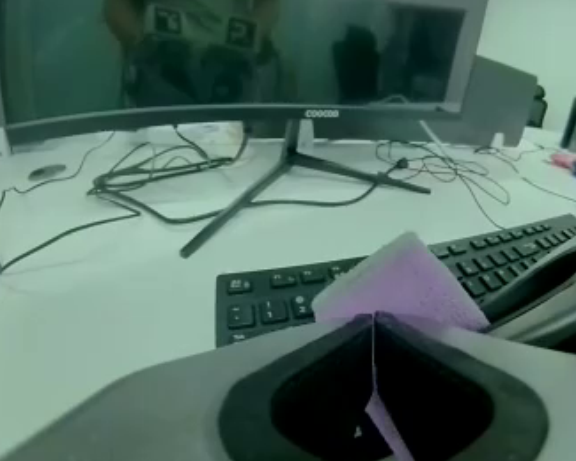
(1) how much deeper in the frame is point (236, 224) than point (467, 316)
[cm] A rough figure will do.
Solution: 19 cm
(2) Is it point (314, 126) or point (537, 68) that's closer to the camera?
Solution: Point (314, 126)
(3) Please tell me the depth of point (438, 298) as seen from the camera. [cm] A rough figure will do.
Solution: 10 cm
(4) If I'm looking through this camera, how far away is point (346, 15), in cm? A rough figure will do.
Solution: 23 cm
